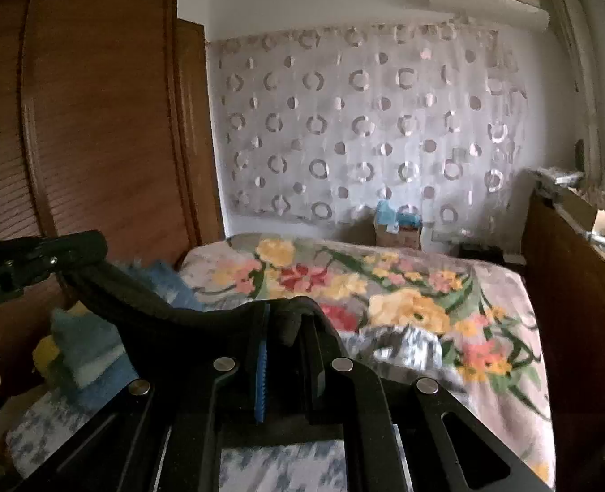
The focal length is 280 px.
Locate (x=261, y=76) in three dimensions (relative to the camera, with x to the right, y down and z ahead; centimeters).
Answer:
(-26.7, -117.1, 165.1)

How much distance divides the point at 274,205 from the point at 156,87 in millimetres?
1300

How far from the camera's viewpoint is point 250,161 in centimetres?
197.6

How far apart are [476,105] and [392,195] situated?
0.843 metres

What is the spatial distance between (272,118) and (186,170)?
2.903ft

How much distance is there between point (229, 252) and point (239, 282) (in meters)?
0.215

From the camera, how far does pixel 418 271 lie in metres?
1.090

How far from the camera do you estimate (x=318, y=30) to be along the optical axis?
1.402 m

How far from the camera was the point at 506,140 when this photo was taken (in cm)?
129.8

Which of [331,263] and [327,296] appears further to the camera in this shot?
[331,263]

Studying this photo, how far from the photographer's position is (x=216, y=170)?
2.089 meters

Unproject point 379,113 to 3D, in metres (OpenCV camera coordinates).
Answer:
(0.490, -0.822, 1.557)

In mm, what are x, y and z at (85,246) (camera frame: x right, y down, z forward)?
(-127, 0, 127)

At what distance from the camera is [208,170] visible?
6.568 ft

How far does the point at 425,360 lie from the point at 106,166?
113.1 cm

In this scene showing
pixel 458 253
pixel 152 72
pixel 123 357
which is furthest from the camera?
pixel 458 253

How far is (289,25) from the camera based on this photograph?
4.729 ft

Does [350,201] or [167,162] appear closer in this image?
[167,162]

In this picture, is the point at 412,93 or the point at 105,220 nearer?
the point at 105,220

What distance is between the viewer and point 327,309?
0.915 metres

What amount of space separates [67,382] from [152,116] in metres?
1.007

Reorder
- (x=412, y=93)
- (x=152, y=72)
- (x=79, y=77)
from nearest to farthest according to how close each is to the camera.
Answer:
(x=79, y=77) → (x=152, y=72) → (x=412, y=93)

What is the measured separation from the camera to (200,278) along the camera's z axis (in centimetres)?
100.0
